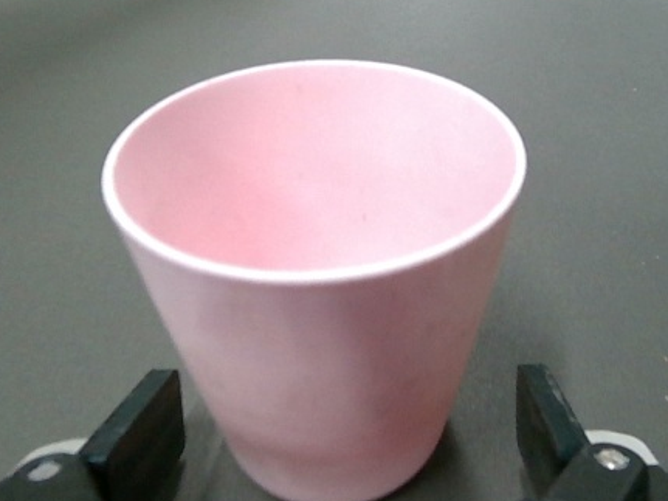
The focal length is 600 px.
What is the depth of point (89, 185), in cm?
24.2
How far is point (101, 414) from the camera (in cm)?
15.5
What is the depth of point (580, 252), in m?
0.212
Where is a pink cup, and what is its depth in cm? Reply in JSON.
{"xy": [309, 210], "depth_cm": 15.3}
